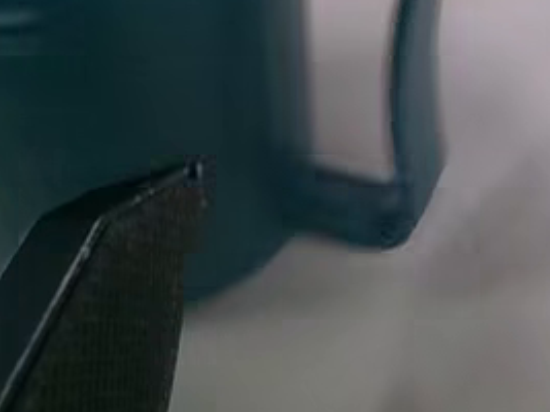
What is the true 3D distance from pixel 29,75 to pixel 485,275? Answer in inches.
Answer: Measured point to point, pixel 29,75 and pixel 485,275 are 3.5 in apart.
From the camera's point of view, is pixel 476,262 more than 5 in away?
Answer: Yes.
Identify the one closer to the camera: pixel 421,136 or pixel 42,277.
Answer: Looking at pixel 421,136 and pixel 42,277, the camera sits closer to pixel 42,277.
Checking: how far is pixel 371,340 from my camera right now? Answer in inches.
Answer: The scene depth at pixel 371,340 is 5.7 in.
From this vantage point, how far off is pixel 29,75? Answer in inches.
Answer: Pixel 29,75 sits 4.2 in from the camera.
What's the distance to pixel 141,310 from the camera position? Answer in inches.
Answer: The range from the camera to pixel 141,310 is 3.2 in.
From where this photo was taken, how far away is pixel 485,275? Answer in inches.
Answer: The camera is separated from pixel 485,275 by 6.0 in.
